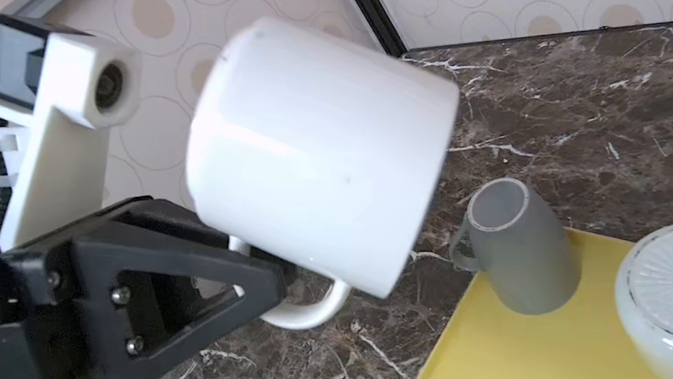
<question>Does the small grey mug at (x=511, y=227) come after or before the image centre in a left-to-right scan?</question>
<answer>after</answer>
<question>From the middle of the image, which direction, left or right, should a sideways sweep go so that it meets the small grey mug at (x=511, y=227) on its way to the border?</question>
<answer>right</answer>
